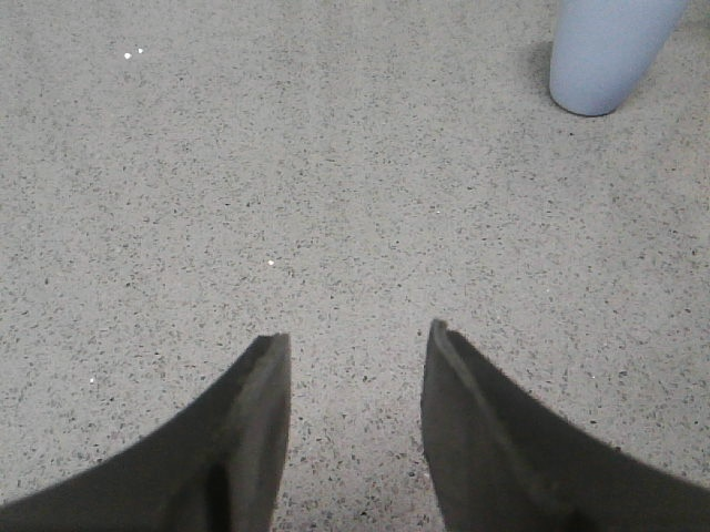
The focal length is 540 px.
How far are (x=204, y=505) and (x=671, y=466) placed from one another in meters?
0.273

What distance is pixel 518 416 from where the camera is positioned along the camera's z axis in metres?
0.081

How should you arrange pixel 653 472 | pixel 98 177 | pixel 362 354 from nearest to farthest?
pixel 653 472 → pixel 362 354 → pixel 98 177

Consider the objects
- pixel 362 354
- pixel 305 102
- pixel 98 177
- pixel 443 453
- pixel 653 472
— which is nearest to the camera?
pixel 653 472

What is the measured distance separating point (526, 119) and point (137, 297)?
0.301m

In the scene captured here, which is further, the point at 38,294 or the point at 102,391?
the point at 38,294

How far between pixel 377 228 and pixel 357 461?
0.473 ft

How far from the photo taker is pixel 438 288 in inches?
12.81

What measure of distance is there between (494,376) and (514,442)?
0.022 meters

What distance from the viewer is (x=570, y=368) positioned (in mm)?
295

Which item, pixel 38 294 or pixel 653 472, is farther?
pixel 38 294

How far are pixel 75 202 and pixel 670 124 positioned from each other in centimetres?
42.8

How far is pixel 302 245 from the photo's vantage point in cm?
34.4

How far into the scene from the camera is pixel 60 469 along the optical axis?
26.5 centimetres

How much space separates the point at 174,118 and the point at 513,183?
0.836ft

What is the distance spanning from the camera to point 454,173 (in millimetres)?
382

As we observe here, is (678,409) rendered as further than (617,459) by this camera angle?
Yes

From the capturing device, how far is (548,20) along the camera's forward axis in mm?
494

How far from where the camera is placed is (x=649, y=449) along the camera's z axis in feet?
0.887

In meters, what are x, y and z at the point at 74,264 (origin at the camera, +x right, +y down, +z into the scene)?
(-0.172, 0.014, 0.335)

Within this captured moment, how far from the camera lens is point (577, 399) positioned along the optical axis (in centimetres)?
28.5

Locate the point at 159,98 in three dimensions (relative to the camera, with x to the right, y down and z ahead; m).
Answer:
(-0.154, -0.113, 0.429)

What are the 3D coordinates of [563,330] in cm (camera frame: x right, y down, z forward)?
(11.7, 5.1, 30.9)
